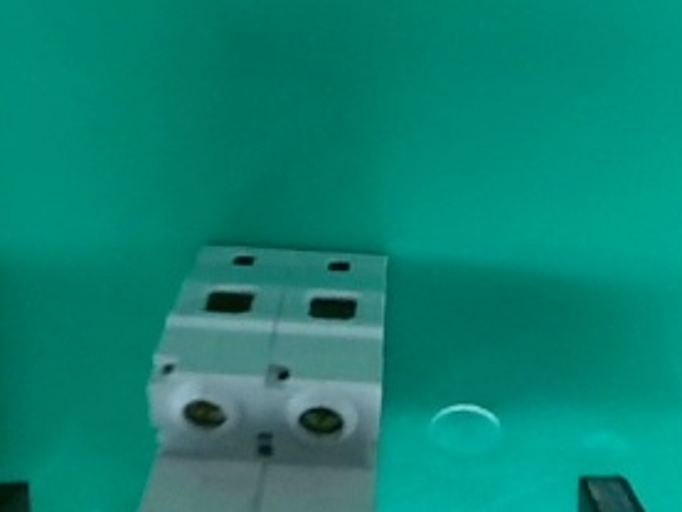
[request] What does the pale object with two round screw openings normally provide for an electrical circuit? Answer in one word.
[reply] Protection
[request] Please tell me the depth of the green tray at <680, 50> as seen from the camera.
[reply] Its depth is about 0.156 m.
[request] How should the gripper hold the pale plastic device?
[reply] Firmly, by its flat outer sides.
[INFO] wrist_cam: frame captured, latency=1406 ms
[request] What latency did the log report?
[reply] 1406 ms
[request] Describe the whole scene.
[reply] A pale grey, two-module circuit breaker sits on a green surface, with its lower part cut off by the bottom of the photo. A faint round mark shows on the green to its right. Dark gripper tips are just visible at the two bottom corners.
